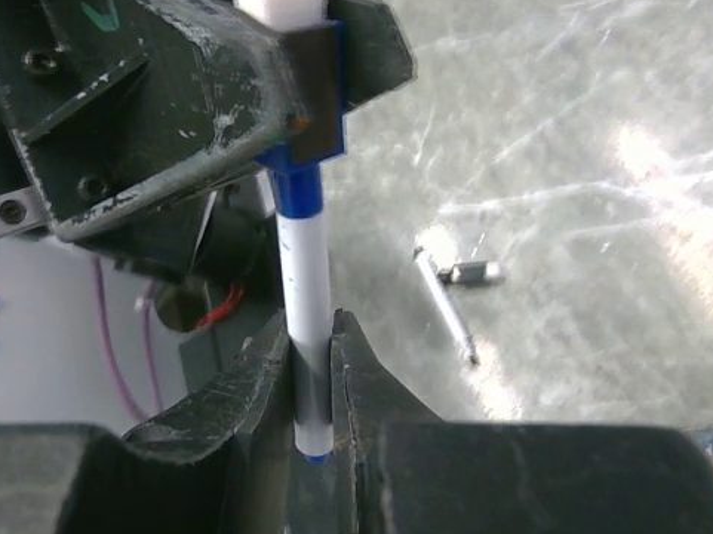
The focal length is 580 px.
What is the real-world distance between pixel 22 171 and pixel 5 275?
0.602 m

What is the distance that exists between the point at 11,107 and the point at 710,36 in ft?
1.259

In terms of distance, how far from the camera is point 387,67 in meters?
0.086

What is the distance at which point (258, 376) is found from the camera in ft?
0.321

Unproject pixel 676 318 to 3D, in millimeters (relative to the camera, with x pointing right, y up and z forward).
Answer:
(179, -28, 331)

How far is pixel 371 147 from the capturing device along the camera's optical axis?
1.482 feet

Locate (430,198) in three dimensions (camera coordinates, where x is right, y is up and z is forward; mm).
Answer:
(53, 49, 419)

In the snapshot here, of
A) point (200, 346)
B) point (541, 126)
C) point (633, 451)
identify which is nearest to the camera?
point (633, 451)

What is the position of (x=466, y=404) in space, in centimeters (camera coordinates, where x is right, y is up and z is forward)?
(6.9, -8.7, 37.6)

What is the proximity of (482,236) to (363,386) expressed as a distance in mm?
315

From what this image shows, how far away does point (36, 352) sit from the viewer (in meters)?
0.591

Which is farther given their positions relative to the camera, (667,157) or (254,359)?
(667,157)

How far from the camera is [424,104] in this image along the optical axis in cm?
43.8

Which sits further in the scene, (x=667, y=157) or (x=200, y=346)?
(x=200, y=346)

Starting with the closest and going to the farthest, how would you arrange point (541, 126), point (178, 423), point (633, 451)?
point (633, 451) < point (178, 423) < point (541, 126)

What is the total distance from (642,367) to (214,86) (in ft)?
1.036

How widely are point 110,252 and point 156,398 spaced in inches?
7.40

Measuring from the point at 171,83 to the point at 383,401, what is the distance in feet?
0.215

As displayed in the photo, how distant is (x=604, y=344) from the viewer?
34.5 centimetres

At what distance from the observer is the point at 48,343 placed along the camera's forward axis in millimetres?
584

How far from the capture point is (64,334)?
0.575m

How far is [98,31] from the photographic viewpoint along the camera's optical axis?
115mm

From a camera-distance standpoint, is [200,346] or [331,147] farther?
[200,346]
